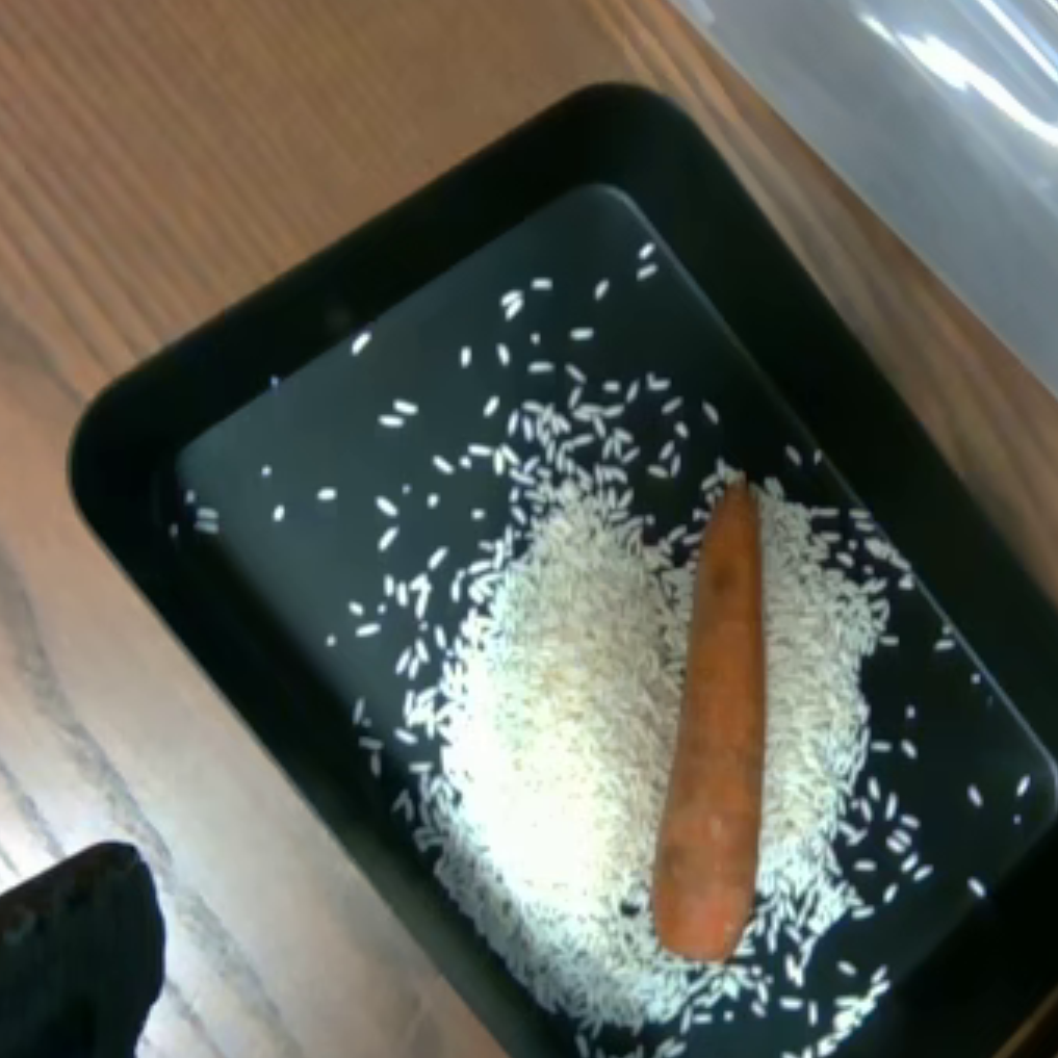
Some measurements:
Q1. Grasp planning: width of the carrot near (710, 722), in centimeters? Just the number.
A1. 2.4

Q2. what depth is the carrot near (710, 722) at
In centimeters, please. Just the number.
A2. 27.3

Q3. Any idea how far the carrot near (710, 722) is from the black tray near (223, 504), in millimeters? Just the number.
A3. 144

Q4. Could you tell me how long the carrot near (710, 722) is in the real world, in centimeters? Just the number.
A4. 13.2

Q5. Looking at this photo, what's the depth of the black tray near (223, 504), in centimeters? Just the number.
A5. 27.2

